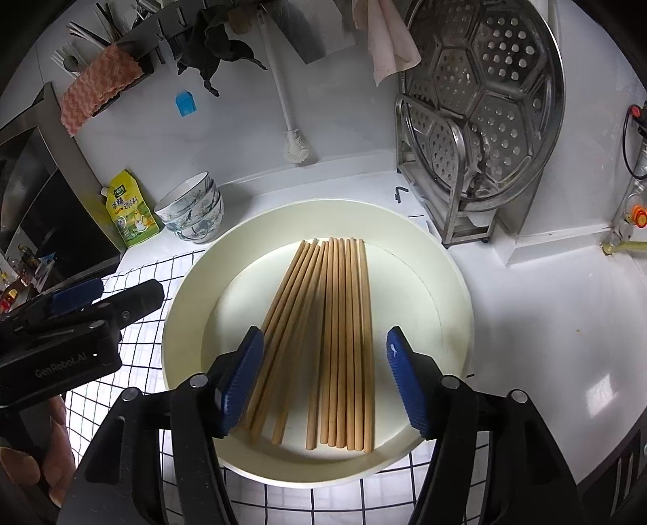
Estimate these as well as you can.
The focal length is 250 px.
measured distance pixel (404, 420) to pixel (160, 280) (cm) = 42.1
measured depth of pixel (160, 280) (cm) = 36.9
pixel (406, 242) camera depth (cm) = 26.0
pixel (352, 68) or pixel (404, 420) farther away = pixel (352, 68)
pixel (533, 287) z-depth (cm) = 24.4
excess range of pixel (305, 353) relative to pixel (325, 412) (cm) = 4.2
